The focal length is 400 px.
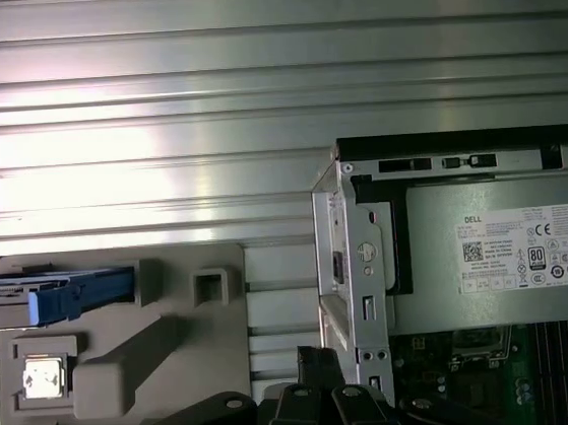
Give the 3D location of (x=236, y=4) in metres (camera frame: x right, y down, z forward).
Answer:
(-0.045, -0.195, 0.374)

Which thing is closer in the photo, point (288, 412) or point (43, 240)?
point (288, 412)

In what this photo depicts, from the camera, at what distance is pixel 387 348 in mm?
190

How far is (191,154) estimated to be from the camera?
14.44 inches

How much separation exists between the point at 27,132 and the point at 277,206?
0.781 ft

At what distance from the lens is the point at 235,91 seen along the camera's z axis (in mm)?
370

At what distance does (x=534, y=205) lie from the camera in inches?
8.20

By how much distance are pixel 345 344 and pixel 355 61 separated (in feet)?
0.875

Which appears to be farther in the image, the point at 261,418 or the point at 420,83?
the point at 420,83

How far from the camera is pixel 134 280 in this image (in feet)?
1.050

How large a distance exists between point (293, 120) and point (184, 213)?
5.14 inches

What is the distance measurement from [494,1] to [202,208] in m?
0.339

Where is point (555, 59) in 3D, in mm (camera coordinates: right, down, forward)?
(259, -147, 374)

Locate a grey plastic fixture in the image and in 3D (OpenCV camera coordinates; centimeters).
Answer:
[170, 339], at (-9.5, 10.6, 33.7)

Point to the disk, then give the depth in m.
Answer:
(63, 293), 0.216 m

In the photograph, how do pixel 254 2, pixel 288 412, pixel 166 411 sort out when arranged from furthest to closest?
1. pixel 254 2
2. pixel 166 411
3. pixel 288 412

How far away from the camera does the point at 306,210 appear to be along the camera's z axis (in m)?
0.365

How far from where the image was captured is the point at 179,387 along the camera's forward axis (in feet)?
1.151

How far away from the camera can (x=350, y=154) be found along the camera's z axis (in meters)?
0.198
